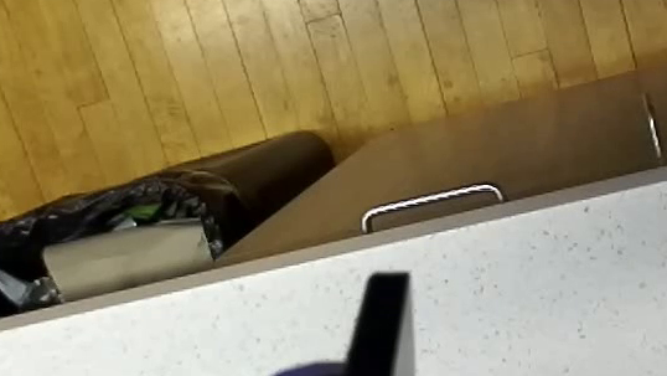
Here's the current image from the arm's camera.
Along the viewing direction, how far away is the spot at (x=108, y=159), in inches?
61.9

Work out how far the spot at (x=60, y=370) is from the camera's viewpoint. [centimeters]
60.9

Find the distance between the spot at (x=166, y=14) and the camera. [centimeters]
147.9

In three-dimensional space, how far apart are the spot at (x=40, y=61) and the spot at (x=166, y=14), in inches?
9.3

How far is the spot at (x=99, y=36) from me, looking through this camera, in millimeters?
1523

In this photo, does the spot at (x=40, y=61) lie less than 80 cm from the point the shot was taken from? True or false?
false

